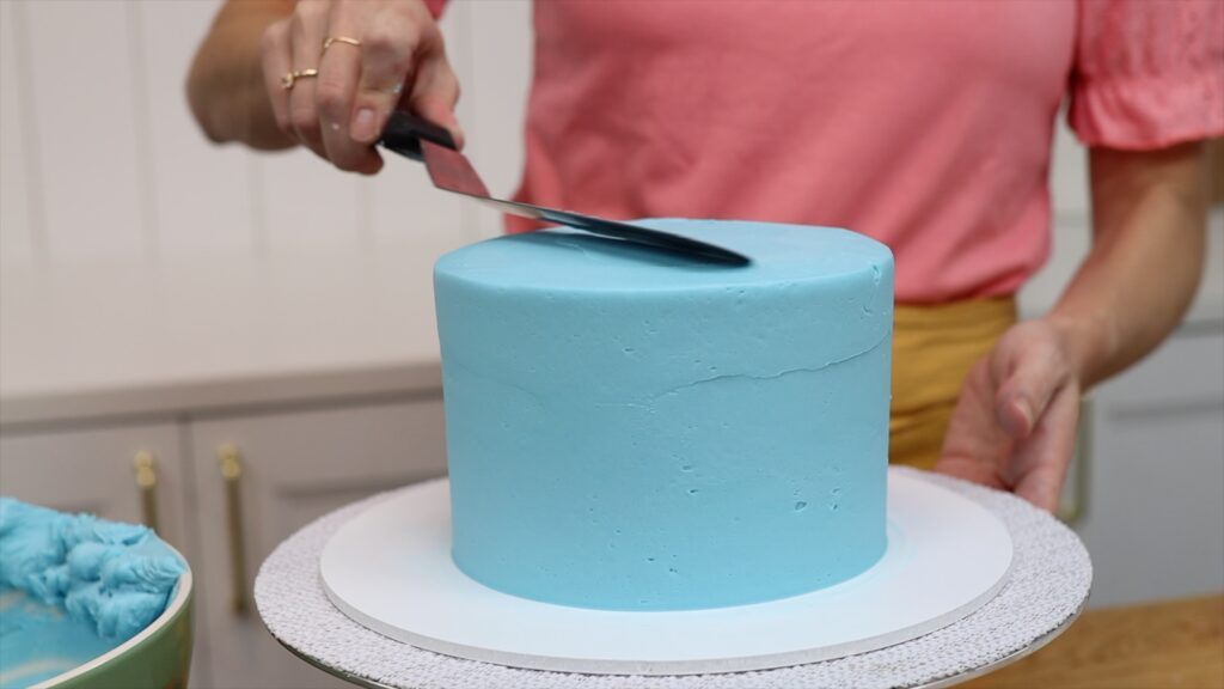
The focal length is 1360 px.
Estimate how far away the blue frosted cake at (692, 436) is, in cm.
51.8
